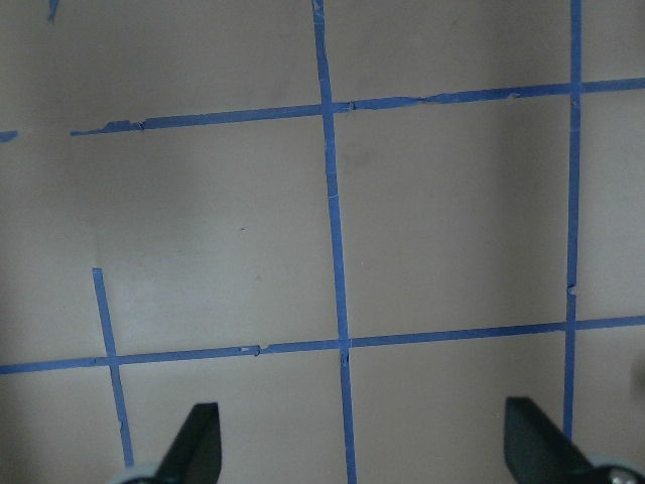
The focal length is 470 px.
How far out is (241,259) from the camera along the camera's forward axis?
47.8 centimetres

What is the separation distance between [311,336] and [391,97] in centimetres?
25.5

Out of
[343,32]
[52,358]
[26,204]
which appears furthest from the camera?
[52,358]

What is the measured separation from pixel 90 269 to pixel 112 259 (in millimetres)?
26

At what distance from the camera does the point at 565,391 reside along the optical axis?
0.511 metres

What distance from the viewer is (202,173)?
46.1cm

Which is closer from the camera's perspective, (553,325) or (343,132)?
(343,132)

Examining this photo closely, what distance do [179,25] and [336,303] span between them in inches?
12.09

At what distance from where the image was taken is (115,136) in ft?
1.487

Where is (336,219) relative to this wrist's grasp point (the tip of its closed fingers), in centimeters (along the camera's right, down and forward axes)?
(0.0, -8.2, 31.1)

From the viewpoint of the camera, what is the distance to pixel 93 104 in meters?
0.447

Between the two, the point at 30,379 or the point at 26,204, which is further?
the point at 30,379

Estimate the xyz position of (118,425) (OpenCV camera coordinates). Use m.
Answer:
(-0.225, 0.199, 0.513)

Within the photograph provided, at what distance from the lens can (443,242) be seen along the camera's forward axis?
0.477 meters

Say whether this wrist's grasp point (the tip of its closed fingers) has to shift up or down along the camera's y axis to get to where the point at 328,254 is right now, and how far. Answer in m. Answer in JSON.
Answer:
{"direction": "up", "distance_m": 0.046}

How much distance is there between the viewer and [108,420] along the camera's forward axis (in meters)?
0.512

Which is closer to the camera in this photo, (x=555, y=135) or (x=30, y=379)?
(x=555, y=135)

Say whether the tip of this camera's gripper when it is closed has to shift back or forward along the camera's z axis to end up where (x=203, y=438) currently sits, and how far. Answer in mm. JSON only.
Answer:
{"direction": "back", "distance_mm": 34}

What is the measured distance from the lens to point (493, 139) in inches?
17.96

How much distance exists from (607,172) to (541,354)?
0.199 meters

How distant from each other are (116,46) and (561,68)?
42.1cm

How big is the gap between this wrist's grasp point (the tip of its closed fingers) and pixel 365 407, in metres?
0.374

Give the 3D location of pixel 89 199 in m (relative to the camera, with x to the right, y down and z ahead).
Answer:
(-0.233, -0.044, 0.465)

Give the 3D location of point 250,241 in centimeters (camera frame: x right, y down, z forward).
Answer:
(-7.4, -0.2, 47.5)

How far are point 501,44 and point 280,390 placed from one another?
0.412 metres

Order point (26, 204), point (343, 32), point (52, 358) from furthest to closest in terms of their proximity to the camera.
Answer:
point (52, 358) → point (26, 204) → point (343, 32)

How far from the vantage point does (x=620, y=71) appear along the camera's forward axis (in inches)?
17.47
